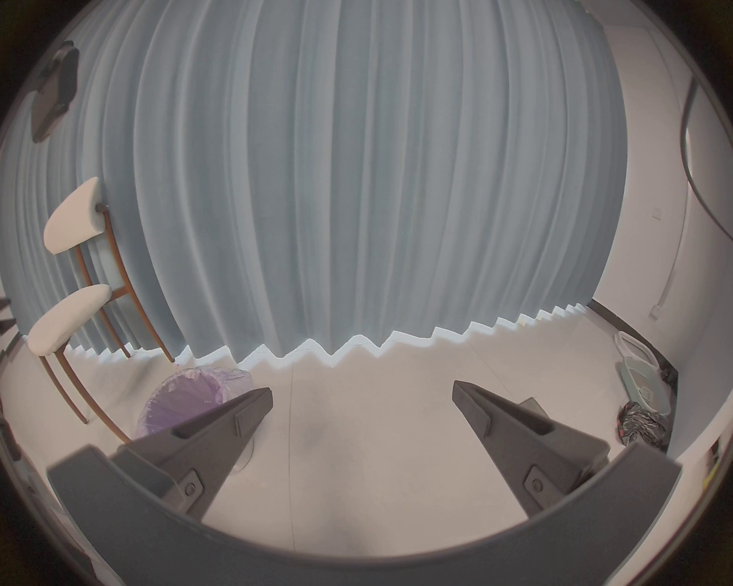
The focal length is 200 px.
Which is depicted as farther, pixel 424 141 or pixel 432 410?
pixel 432 410

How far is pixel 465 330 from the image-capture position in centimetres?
85.8

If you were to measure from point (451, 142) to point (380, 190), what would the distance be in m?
0.26

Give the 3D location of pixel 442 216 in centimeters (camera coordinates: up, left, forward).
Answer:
(24.1, -24.2, 57.8)

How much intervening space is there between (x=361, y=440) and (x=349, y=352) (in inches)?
14.44

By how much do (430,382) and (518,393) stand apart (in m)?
0.35

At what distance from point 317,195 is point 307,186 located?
47 mm

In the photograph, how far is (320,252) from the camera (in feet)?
1.82

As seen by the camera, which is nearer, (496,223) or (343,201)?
(343,201)

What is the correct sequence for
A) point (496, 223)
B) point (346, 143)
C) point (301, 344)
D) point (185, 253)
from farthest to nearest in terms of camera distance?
point (301, 344), point (496, 223), point (185, 253), point (346, 143)

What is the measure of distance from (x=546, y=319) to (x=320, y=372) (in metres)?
1.33

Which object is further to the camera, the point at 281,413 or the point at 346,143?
the point at 281,413

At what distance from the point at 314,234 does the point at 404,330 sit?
21.06 inches

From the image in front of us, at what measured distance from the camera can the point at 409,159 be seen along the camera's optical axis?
477mm

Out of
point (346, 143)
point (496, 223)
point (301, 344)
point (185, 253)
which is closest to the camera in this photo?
point (346, 143)

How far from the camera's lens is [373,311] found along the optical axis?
731mm

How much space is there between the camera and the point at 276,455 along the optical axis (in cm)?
43.1

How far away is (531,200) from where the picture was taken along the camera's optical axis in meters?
0.59

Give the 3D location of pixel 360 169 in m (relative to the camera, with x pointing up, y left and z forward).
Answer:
(0.331, 0.015, 0.480)

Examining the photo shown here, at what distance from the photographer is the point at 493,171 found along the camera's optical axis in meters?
0.52

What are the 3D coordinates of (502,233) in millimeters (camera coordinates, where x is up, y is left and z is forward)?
(227, -522, 644)

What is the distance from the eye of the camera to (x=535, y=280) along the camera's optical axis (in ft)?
2.61

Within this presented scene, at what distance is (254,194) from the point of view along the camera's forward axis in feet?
1.45
